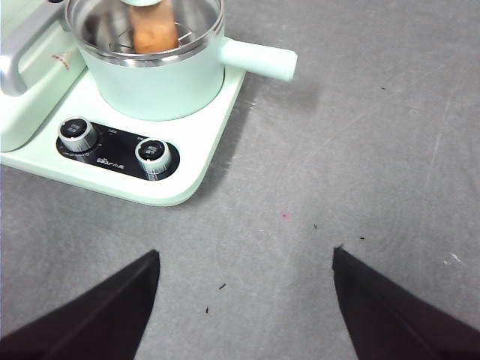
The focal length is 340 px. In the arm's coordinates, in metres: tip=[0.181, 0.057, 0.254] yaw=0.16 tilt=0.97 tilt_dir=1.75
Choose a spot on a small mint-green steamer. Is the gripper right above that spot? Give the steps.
Small mint-green steamer: pixel (166, 85)
Spot straight below the gripper: (251, 352)
Gap right in the image ≈ -0.085 m
Gap up in the image ≈ 0.224 m
Image right, in the arm's axes = (cos(yaw), sin(yaw)) = (cos(0.16), sin(0.16)) = (0.987, 0.159)
Image up, in the arm's axes = (-sin(yaw), cos(yaw)) = (-0.159, 0.987)
Move = gap right * image right + gap up * image up = -0.085 * (0.987, 0.159) + 0.224 * (-0.159, 0.987) = (-0.120, 0.208) m
New position = tip + move = (0.181, 0.057) + (-0.120, 0.208) = (0.061, 0.265) m
Distance to move = sqrt((-0.120)^2 + 0.208^2) = 0.240 m
Lined up (within 0.02 m)? 0.240 >= 0.02, so no
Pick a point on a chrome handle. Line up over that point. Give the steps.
Chrome handle: pixel (9, 70)
Spot straight below the gripper: (251, 352)
Gap right in the image ≈ -0.239 m
Gap up in the image ≈ 0.229 m
Image right, in the arm's axes = (cos(yaw), sin(yaw)) = (cos(0.16), sin(0.16)) = (0.987, 0.159)
Image up, in the arm's axes = (-sin(yaw), cos(yaw)) = (-0.159, 0.987)
Move = gap right * image right + gap up * image up = -0.239 * (0.987, 0.159) + 0.229 * (-0.159, 0.987) = (-0.272, 0.188) m
New position = tip + move = (0.181, 0.057) + (-0.272, 0.188) = (-0.091, 0.245) m
Distance to move = sqrt((-0.272)^2 + 0.188^2) = 0.331 m
Lined up before moving (within 0.02 m)? 0.331 >= 0.02, so no
